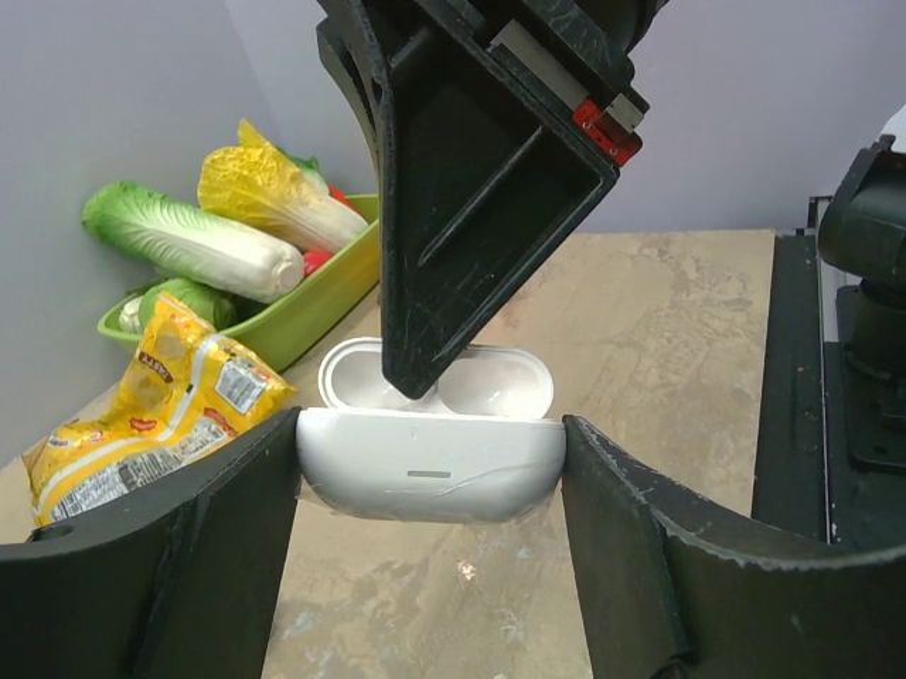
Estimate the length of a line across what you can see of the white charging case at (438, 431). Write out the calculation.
True span ≈ 6.4 cm
Endpoints: (297, 424), (563, 439)
Span in the image = √((563 - 297)² + (439 - 424)²) = 266 px
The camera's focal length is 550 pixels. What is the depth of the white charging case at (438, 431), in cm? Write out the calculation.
Distance from the camera = focal length · true span / span in the image = 550 · 6.4 / 266 = 13.2 cm
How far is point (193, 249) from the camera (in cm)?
56.2
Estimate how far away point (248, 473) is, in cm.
10.8
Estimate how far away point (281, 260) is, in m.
0.54
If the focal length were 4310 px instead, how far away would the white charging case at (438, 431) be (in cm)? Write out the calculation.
Distance from the camera = focal length · true span / span in the image = 4310 · 6.4 / 266 = 103.7 cm
